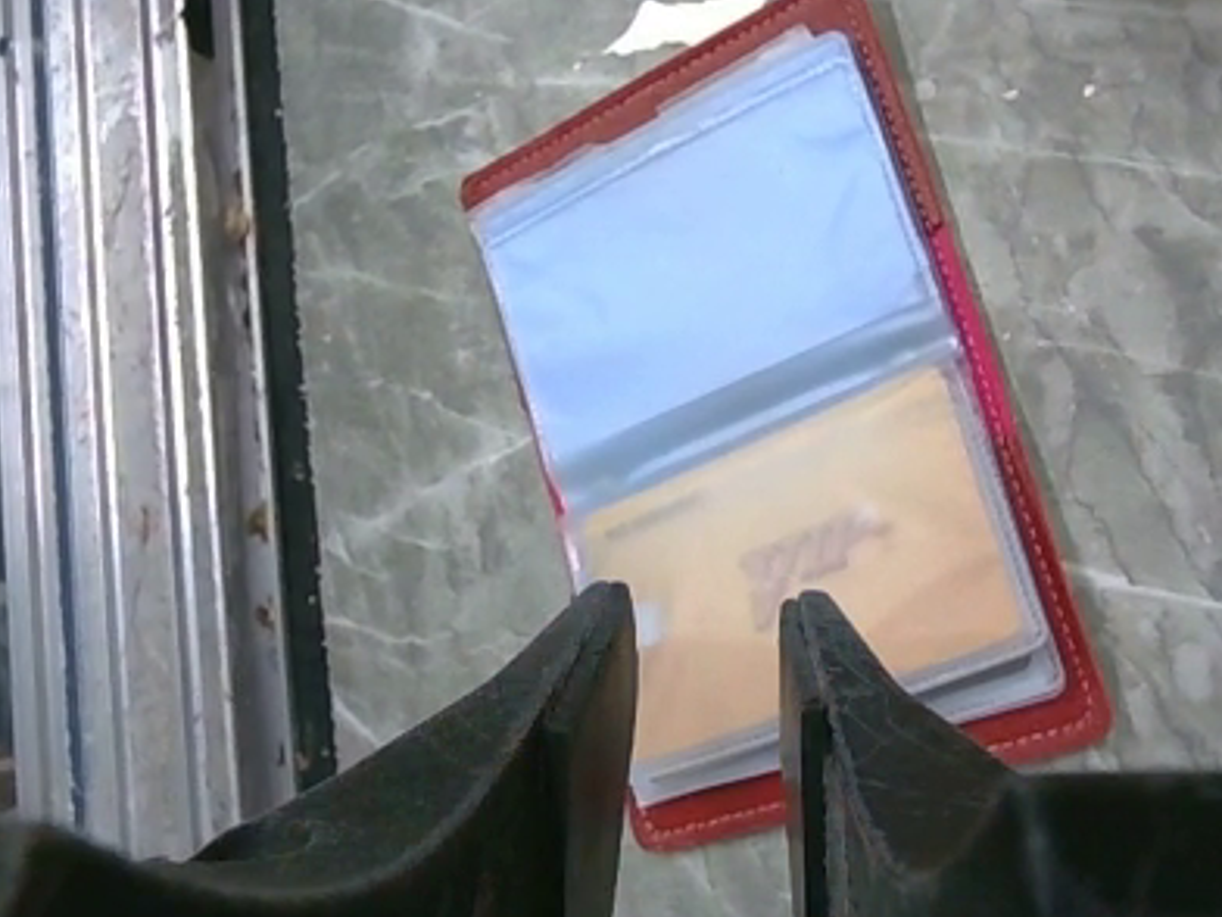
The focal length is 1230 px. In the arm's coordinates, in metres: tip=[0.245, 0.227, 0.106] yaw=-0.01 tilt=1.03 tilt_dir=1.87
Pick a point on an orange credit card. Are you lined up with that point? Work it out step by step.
Orange credit card: at (865, 503)
Spot straight below the gripper: (945, 586)
Gap right in the picture ≈ -0.016 m
Gap up in the picture ≈ 0.016 m
Picture right, in the arm's axes = (cos(yaw), sin(yaw)) = (cos(-0.01), sin(-0.01)) = (1.000, -0.010)
Picture up, in the arm's axes = (-sin(yaw), cos(yaw)) = (0.010, 1.000)
Move = gap right × picture right + gap up × picture up = -0.016 × (1.000, -0.010) + 0.016 × (0.010, 1.000) = (-0.016, 0.016) m
New position = tip + move = (0.245, 0.227) + (-0.016, 0.016) = (0.229, 0.243) m
Distance to move = √((-0.016)² + 0.016²) = 0.023 m
Lined up (within 0.02 m)? 0.023 ≥ 0.02, so no
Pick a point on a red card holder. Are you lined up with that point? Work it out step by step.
Red card holder: at (830, 4)
Spot straight below the gripper: (945, 586)
Gap right in the picture ≈ -0.023 m
Gap up in the picture ≈ 0.117 m
Picture right, in the arm's axes = (cos(yaw), sin(yaw)) = (cos(-0.01), sin(-0.01)) = (1.000, -0.010)
Picture up, in the arm's axes = (-sin(yaw), cos(yaw)) = (0.010, 1.000)
Move = gap right × picture right + gap up × picture up = -0.023 × (1.000, -0.010) + 0.117 × (0.010, 1.000) = (-0.022, 0.117) m
New position = tip + move = (0.245, 0.227) + (-0.022, 0.117) = (0.223, 0.344) m
Distance to move = √((-0.022)² + 0.117²) = 0.119 m
Lined up (within 0.02 m)? 0.119 ≥ 0.02, so no
